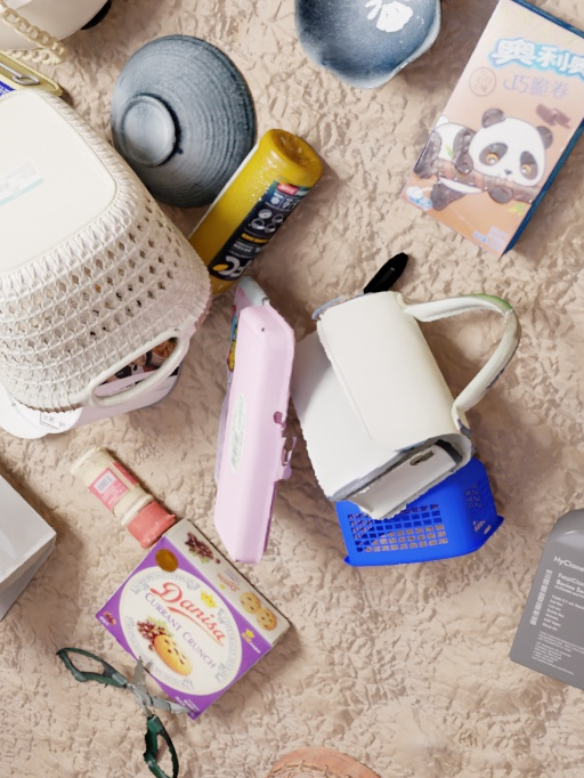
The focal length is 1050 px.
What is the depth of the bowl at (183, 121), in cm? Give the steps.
Edge pixels: (183, 35), (183, 208)
True span: about 13.8 cm
Span in pixels = 208 - 35 = 173 px
Depth = focal length * true span / span in pixels = 1050 * 13.8 / 173 = 83.8 cm
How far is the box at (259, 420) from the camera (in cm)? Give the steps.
Edge pixels: (259, 285), (240, 564)
True span: about 22.5 cm
Span in pixels = sqrt((259 - 240)^2 + (564 - 285)^2) = 280 px
Depth = focal length * true span / span in pixels = 1050 * 22.5 / 280 = 84.4 cm
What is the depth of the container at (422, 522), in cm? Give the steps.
Edge pixels: (345, 548), (493, 497)
True span: about 12.1 cm
Span in pixels = sqrt((493 - 345)^2 + (548 - 497)^2) = 157 px
Depth = focal length * true span / span in pixels = 1050 * 12.1 / 157 = 80.9 cm
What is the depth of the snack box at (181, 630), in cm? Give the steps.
Edge pixels: (136, 567), (243, 676)
True span: about 14.7 cm
Span in pixels = sqrt((243 - 136)^2 + (676 - 567)^2) = 153 px
Depth = focal length * true span / span in pixels = 1050 * 14.7 / 153 = 100.9 cm
